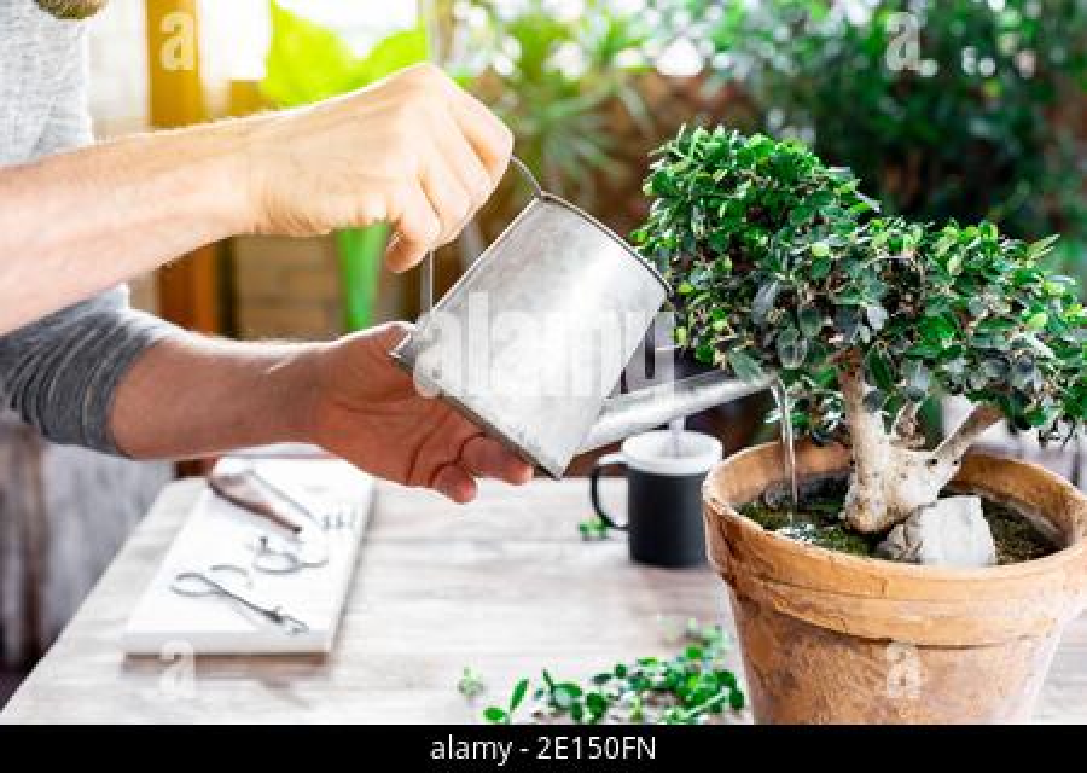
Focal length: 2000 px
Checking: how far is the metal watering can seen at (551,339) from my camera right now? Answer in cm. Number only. 108.4
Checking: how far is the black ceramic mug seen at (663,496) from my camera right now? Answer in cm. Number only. 150.6
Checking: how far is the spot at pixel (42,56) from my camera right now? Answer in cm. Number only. 144.9
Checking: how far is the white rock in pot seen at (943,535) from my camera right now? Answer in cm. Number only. 117.0
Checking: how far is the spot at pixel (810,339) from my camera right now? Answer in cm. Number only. 112.5
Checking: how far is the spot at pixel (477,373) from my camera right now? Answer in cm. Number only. 107.0
